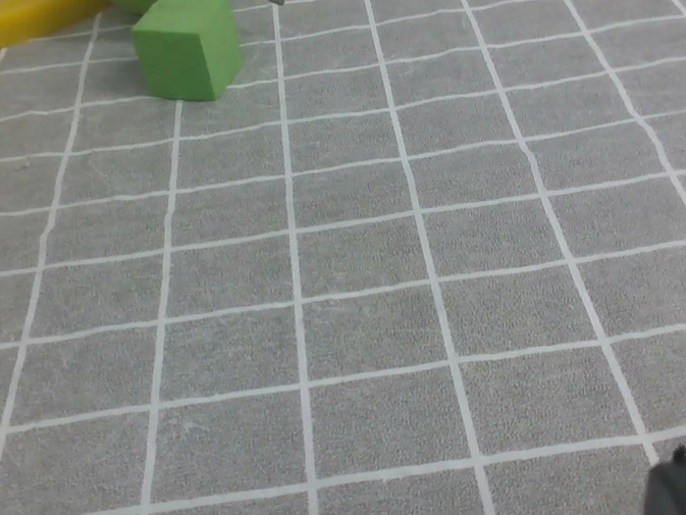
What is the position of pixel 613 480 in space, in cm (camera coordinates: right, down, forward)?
(7.4, 6.1, 25.2)

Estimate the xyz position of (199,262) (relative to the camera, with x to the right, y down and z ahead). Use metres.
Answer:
(-0.054, 0.002, 0.345)

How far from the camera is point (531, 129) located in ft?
1.253

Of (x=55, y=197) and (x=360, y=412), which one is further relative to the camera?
(x=55, y=197)

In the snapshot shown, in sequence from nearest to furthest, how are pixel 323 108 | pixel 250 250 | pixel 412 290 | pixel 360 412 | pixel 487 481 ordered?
1. pixel 487 481
2. pixel 360 412
3. pixel 412 290
4. pixel 250 250
5. pixel 323 108

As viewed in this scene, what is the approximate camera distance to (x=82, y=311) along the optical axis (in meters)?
0.333

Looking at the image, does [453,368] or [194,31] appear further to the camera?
[194,31]

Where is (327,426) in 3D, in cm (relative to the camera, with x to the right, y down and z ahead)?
(-0.5, 5.2, 27.9)

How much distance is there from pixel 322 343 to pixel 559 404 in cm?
8.0

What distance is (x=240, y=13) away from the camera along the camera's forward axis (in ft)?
1.612

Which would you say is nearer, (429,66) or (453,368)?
(453,368)

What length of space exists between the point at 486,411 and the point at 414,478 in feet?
0.105

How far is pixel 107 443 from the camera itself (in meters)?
0.285

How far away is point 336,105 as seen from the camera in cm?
41.4

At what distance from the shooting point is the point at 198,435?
0.927 feet

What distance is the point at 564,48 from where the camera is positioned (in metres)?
0.426

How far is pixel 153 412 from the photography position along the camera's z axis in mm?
292

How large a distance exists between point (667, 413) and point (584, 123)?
151 millimetres

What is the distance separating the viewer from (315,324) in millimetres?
312

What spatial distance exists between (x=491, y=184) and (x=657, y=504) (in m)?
0.265

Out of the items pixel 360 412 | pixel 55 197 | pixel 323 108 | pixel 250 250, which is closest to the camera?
pixel 360 412

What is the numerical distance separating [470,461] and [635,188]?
13.8 cm

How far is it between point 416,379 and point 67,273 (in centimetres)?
14.5
